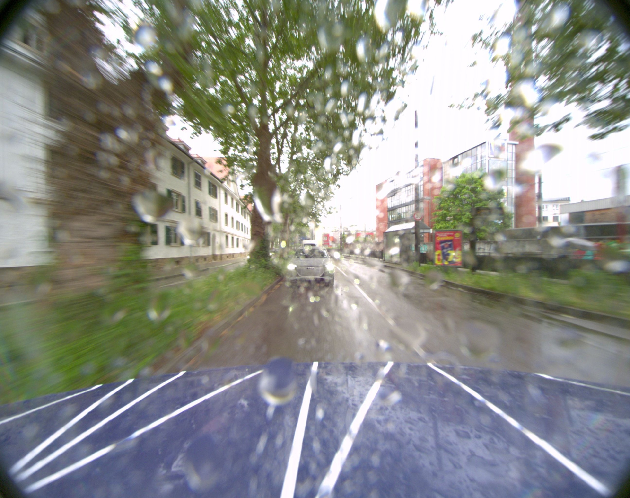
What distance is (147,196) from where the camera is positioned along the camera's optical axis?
3467 millimetres

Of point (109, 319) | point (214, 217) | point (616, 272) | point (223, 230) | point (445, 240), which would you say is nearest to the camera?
point (109, 319)

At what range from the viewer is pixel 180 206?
19.8 metres

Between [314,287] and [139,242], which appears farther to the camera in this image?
[314,287]

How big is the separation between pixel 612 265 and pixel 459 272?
4889mm

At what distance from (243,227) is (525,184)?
1925 inches

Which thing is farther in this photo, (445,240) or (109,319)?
(445,240)

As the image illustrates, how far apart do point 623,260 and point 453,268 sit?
5.10m

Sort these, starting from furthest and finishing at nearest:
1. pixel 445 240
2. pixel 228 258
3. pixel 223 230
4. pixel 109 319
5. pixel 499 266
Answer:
pixel 228 258 > pixel 223 230 > pixel 445 240 > pixel 499 266 > pixel 109 319

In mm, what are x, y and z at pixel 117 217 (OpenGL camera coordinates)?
(-2729, 459, -3042)

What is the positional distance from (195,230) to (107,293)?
69.6 feet

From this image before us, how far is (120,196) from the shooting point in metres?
2.99

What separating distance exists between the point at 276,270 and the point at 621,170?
1195cm

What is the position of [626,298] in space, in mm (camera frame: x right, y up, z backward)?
(7160, -1079, -5096)

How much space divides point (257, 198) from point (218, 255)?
63.2ft

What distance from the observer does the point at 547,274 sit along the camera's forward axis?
784 cm

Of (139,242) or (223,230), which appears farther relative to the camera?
(223,230)

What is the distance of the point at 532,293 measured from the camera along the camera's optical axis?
6.88 metres

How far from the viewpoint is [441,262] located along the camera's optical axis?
11.1 meters

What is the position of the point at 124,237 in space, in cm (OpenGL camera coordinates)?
(-271, 19, -313)

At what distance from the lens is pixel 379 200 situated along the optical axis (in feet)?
189

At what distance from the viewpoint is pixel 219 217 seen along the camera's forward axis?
2796 centimetres

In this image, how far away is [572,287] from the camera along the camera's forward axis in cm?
596
